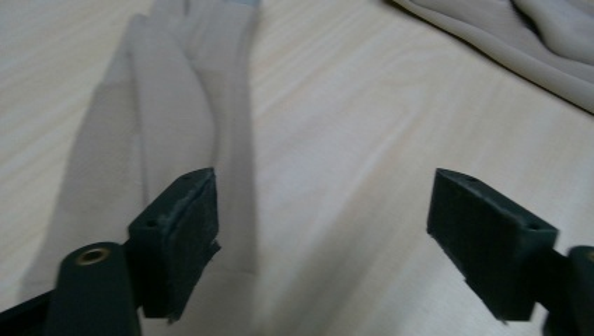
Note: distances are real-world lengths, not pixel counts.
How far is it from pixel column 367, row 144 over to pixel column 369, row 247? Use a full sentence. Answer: A string stretched from pixel column 367, row 144 to pixel column 369, row 247 would measure 55 millimetres.
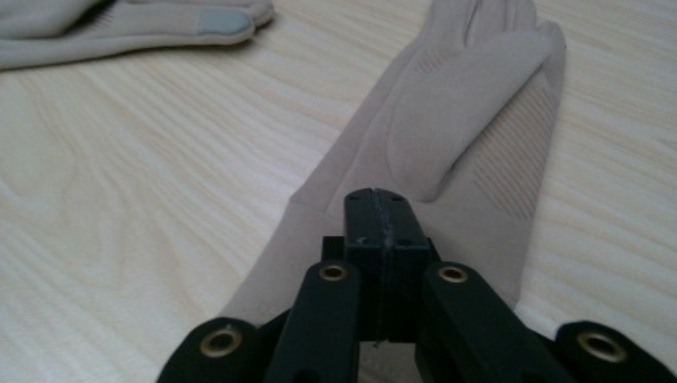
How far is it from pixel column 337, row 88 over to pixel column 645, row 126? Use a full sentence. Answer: A string stretched from pixel column 337, row 88 to pixel column 645, row 126 would measure 149 millimetres.
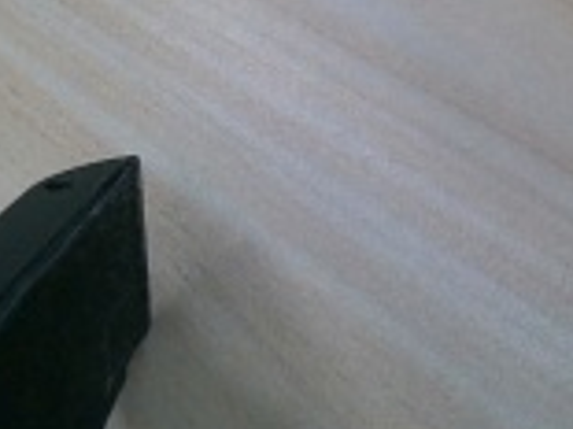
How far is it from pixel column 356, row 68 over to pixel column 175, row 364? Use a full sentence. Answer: A string stretched from pixel column 356, row 68 to pixel column 175, row 364 would measure 51 millimetres.
